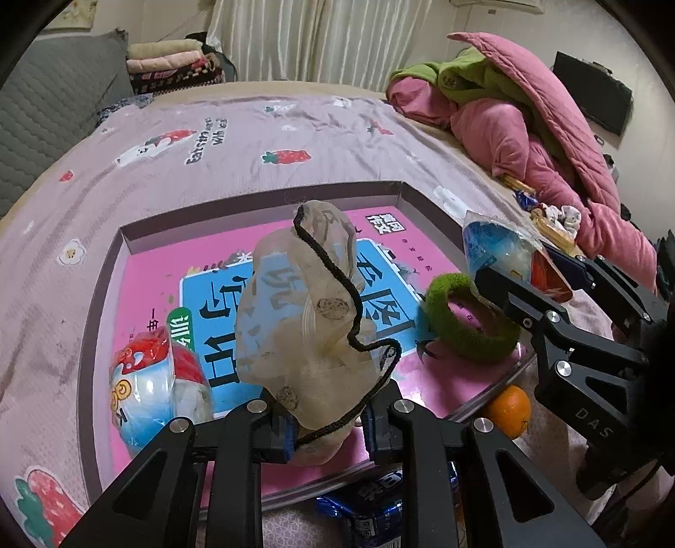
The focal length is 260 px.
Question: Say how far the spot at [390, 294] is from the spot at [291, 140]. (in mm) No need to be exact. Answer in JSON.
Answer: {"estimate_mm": 356}

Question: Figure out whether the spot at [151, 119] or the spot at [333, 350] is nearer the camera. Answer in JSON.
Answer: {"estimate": "spot at [333, 350]"}

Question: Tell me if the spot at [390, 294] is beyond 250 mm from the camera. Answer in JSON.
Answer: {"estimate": false}

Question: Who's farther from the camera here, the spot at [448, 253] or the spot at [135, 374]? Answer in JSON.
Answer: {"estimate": "spot at [448, 253]"}

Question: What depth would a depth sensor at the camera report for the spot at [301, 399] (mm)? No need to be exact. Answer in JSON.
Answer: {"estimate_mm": 75}

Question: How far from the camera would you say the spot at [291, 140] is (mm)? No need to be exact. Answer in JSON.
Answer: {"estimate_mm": 400}

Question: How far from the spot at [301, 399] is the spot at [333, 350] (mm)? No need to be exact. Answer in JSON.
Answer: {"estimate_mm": 18}

